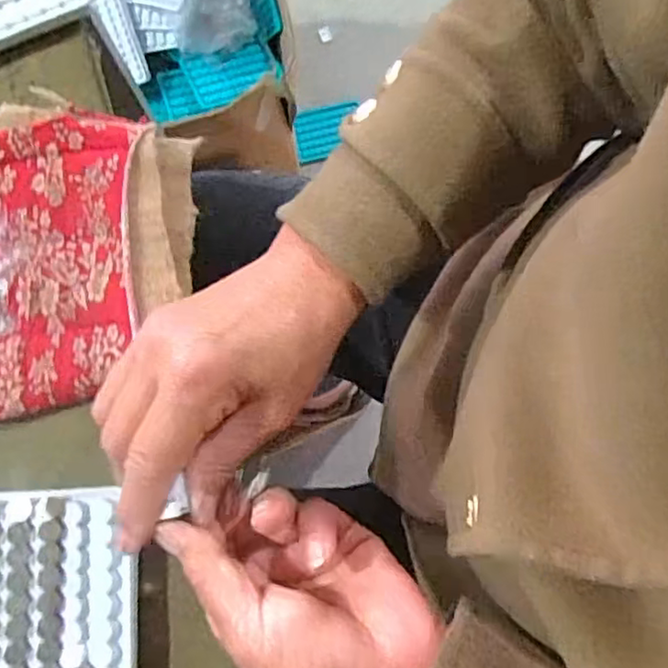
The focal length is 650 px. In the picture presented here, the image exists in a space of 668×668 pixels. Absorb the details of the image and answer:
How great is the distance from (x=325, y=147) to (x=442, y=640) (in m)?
0.958

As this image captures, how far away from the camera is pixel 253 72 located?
0.884m

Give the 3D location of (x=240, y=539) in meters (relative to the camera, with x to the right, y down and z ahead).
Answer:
(-0.042, 0.092, 0.294)

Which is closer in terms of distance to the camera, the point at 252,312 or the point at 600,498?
the point at 600,498

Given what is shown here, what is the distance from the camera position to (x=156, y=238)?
14.07 inches

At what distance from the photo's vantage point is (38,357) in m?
0.350

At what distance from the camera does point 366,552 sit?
288 mm

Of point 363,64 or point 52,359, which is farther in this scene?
point 363,64

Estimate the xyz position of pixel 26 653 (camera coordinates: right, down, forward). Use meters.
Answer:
(-0.152, 0.158, 0.323)

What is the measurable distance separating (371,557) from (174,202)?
0.224 m

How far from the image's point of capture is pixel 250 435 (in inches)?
10.75

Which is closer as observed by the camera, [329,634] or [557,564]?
[557,564]

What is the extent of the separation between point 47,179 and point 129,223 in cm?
5.6

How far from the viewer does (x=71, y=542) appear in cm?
33.4

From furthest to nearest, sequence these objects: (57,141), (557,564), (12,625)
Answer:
(57,141) > (12,625) > (557,564)

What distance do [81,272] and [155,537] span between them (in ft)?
0.530

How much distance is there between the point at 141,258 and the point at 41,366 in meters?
0.079

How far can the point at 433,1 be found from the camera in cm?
121.1

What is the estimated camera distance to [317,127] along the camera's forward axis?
110.8 cm

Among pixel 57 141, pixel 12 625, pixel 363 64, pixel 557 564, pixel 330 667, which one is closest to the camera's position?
pixel 557 564

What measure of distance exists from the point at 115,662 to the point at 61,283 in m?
0.198

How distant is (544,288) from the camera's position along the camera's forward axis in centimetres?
26.2

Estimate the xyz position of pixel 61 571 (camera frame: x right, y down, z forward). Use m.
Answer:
(-0.138, 0.120, 0.331)
